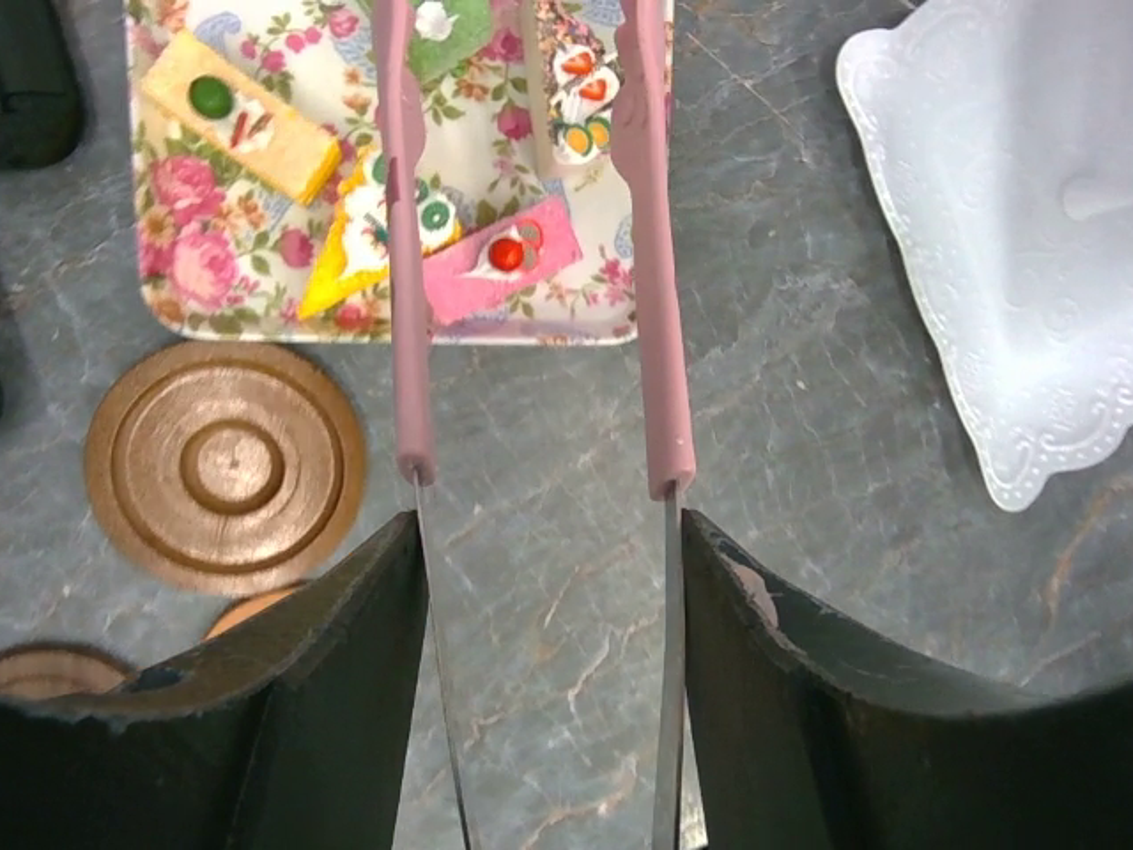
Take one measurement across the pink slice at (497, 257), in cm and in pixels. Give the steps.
Physical size ≈ 2.7 cm
Edge pixels: (483, 228), (515, 292)
Apparent size = √((515 − 483)² + (292 − 228)²) = 72 px
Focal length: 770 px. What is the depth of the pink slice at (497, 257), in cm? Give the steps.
Depth = focal length × physical size / apparent size = 770 × 2.7 / 72 = 28.9 cm
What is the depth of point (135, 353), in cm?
31.0
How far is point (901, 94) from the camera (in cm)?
35.9
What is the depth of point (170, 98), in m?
0.268
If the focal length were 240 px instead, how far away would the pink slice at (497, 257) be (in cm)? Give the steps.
Depth = focal length × physical size / apparent size = 240 × 2.7 / 72 = 9.0 cm
